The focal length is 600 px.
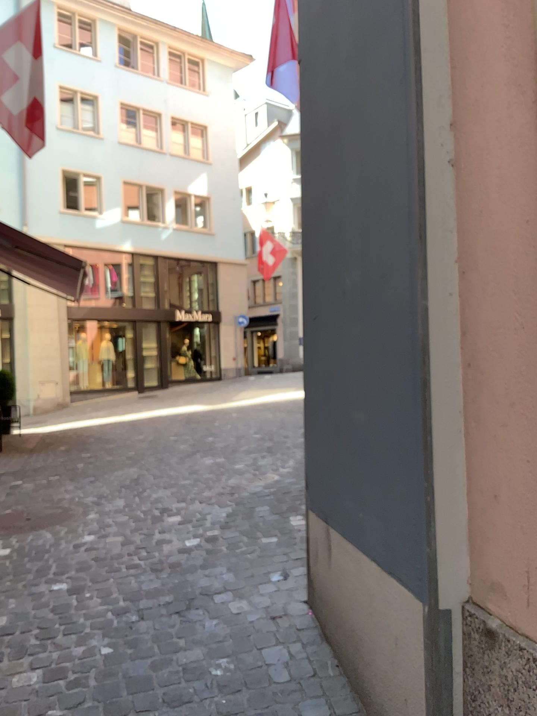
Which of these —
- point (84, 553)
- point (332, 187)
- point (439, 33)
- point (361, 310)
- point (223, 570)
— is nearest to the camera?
point (439, 33)

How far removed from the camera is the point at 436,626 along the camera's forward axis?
1542 mm

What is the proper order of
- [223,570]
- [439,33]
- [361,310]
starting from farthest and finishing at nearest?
1. [223,570]
2. [361,310]
3. [439,33]

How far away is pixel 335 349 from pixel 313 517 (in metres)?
0.77

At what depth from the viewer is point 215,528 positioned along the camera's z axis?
12.0ft

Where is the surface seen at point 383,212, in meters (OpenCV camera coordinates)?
(0.33, -0.41, 1.74)

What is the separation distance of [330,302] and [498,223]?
887 millimetres

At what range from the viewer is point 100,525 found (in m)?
3.90

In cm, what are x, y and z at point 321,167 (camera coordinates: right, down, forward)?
(19, -70, 225)

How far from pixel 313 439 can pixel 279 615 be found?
2.52ft

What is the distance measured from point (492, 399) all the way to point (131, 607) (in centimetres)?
199

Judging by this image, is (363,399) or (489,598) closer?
(489,598)

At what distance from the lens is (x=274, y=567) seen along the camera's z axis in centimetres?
299

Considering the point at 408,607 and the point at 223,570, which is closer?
the point at 408,607

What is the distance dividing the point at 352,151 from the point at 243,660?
186cm

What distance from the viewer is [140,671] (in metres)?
2.21

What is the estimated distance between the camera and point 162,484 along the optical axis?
16.0 feet

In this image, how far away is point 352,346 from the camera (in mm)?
2002

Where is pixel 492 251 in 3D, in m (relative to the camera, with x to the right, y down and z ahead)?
(0.52, -0.24, 1.41)

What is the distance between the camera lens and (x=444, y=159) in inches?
61.4

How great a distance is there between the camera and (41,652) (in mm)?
2395

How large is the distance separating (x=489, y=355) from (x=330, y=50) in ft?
4.33

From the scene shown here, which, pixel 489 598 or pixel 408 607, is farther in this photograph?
pixel 408 607
